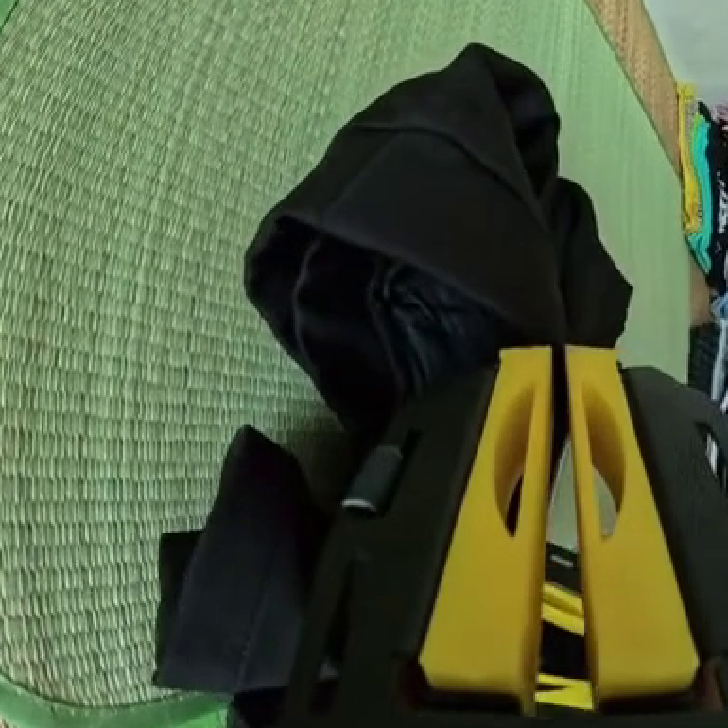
* **the surface at (326,27) vs the woven green mat at (214,106) nearer camera:** The woven green mat at (214,106)
* **viewer distance to the surface at (193,65):** 21 centimetres
* **the surface at (193,108) depth value:** 21 centimetres
